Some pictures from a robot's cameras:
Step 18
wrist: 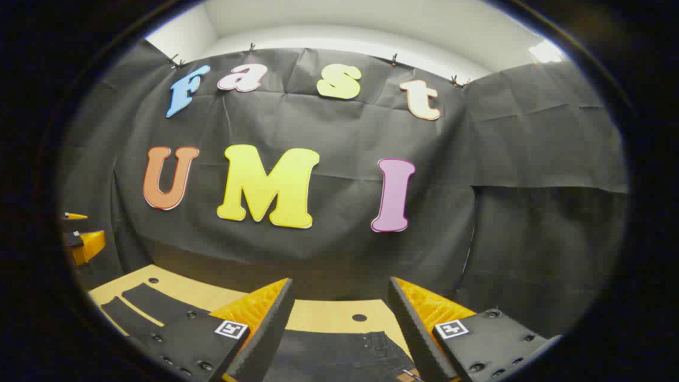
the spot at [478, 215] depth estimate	0.787 meters
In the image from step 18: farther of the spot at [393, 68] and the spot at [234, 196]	the spot at [393, 68]
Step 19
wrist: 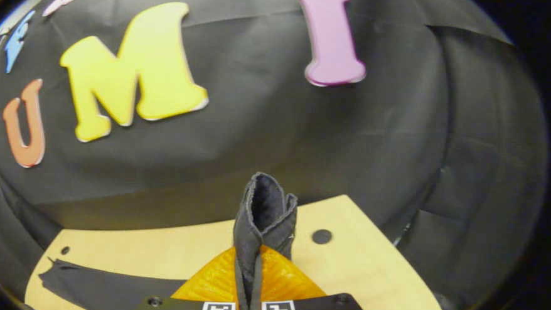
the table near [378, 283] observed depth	0.286 meters
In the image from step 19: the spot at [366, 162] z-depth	0.544 meters
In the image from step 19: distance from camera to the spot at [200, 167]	0.439 meters
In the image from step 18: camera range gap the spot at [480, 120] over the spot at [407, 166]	0.125 meters
